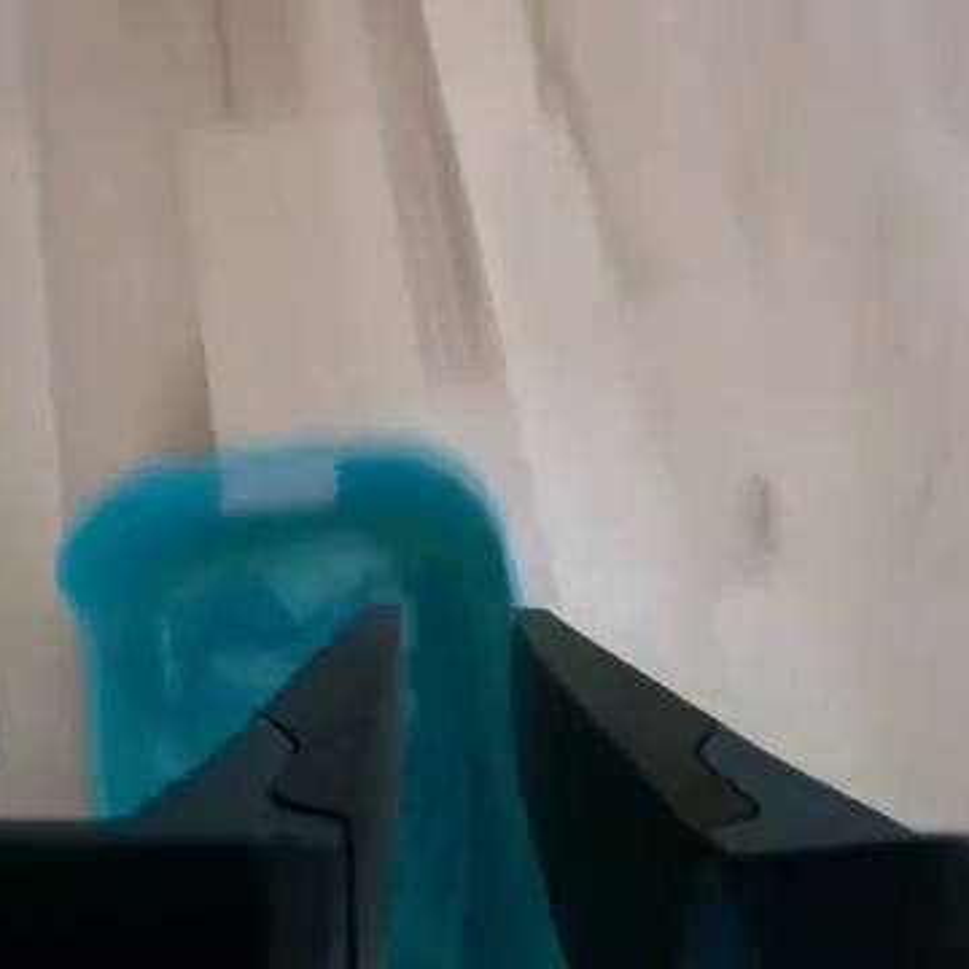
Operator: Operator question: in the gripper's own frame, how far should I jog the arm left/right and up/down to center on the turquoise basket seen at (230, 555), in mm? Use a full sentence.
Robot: The sideways and vertical offset from the gripper's axis to the turquoise basket seen at (230, 555) is 54 millimetres left and 50 millimetres down.
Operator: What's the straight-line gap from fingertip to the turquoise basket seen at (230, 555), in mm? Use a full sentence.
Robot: Measured from the fingertips, the turquoise basket is 153 millimetres away.
